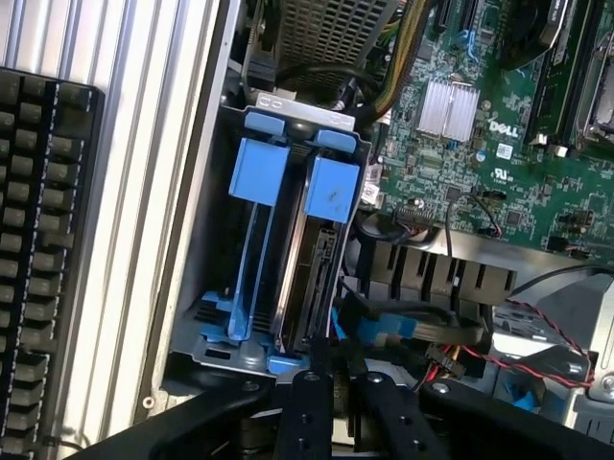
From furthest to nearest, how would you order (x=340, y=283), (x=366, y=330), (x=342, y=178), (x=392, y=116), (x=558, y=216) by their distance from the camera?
(x=558, y=216) > (x=392, y=116) > (x=340, y=283) > (x=366, y=330) > (x=342, y=178)

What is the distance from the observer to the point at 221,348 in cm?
18.9

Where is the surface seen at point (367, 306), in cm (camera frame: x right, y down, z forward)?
(3.2, 3.8, 19.9)

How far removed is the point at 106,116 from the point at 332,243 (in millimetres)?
243

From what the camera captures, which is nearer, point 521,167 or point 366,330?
point 366,330

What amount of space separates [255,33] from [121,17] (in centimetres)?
19.9

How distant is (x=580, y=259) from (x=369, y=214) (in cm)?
19.8

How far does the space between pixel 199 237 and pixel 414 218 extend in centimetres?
18.7

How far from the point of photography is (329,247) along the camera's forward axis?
0.585ft

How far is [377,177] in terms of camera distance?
0.243m

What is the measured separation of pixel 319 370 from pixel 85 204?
0.272m

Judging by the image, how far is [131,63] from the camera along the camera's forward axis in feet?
1.013

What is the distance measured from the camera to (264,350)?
197 millimetres

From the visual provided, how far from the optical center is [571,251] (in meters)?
0.332

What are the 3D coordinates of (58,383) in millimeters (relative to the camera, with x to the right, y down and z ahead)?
(-208, 125, 313)

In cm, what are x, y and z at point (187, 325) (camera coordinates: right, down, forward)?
(-6.3, 4.8, 20.0)

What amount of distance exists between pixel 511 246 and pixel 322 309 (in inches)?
9.46

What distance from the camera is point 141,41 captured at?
30.8 cm

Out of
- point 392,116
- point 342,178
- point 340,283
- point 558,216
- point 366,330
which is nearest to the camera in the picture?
point 342,178

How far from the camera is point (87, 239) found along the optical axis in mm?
311

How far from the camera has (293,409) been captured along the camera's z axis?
0.088 m

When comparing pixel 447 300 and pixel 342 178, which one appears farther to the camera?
pixel 447 300

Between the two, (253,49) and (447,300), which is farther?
(447,300)
